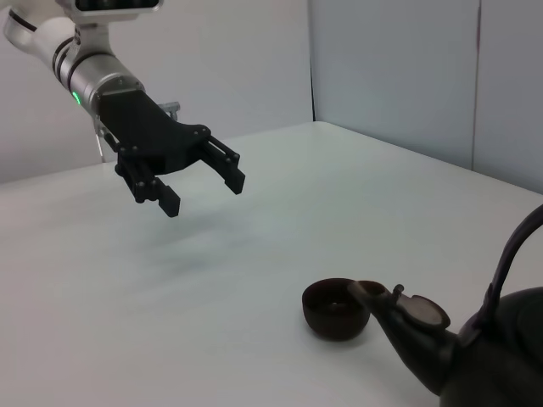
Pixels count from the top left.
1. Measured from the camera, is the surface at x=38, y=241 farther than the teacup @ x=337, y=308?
Yes.
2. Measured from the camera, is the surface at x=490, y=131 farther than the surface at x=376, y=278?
Yes.
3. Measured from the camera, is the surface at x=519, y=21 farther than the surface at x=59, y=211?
No.
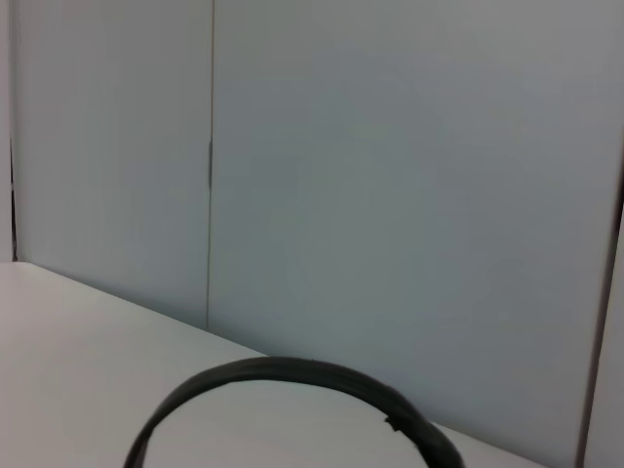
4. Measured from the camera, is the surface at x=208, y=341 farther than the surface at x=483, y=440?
Yes.
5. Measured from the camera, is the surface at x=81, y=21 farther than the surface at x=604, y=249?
Yes.
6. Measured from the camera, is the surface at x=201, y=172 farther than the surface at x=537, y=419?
Yes.
